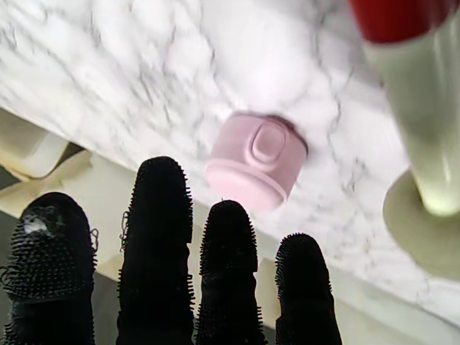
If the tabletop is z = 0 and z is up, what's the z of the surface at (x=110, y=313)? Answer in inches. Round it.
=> 8
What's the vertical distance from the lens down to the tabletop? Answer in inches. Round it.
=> 5
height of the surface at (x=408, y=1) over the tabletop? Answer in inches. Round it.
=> 1
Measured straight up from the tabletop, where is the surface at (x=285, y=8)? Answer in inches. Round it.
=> 0
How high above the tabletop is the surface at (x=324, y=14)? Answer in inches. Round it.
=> 0
